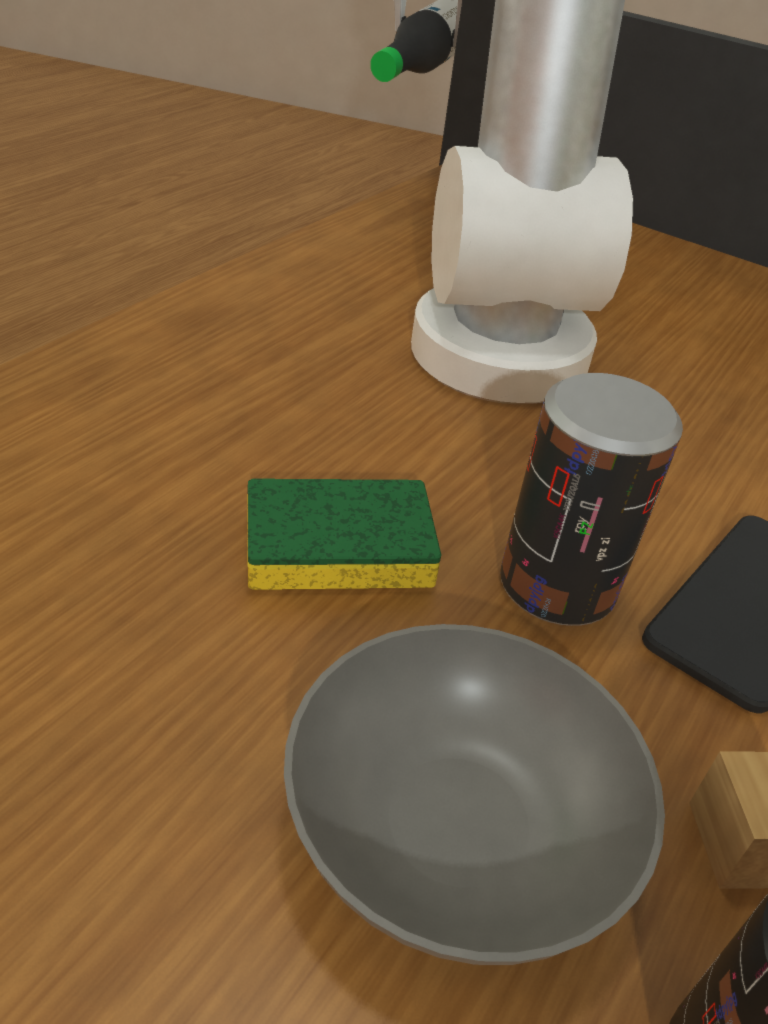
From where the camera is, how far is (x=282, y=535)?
0.474m

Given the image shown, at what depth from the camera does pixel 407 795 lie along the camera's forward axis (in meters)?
0.387

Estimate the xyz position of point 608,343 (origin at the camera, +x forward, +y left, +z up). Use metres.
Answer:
(0.725, -0.182, 0.137)

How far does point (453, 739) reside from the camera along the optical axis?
16.17 inches

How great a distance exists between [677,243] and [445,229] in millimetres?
386

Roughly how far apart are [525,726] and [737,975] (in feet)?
0.503

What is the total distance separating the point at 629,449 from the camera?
40.1 centimetres

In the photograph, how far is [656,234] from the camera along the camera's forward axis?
35.91 inches

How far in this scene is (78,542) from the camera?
0.490 m

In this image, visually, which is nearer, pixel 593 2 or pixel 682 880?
pixel 682 880

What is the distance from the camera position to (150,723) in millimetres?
406

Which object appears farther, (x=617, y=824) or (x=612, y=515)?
(x=612, y=515)

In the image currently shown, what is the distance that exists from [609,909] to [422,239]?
0.657 metres

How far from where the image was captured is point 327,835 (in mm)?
353

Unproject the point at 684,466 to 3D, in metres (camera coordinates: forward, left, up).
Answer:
(0.604, -0.203, 0.031)

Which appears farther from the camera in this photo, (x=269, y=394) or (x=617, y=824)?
(x=269, y=394)

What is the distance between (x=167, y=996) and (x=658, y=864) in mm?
204
